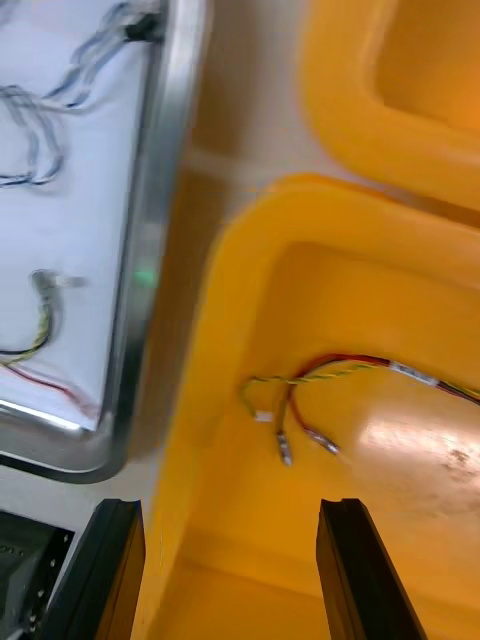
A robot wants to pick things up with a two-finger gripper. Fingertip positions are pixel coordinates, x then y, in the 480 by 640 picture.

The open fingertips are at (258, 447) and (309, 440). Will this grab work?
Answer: Yes

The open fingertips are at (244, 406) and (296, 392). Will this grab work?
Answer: No

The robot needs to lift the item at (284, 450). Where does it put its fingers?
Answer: [[246, 449], [323, 438]]

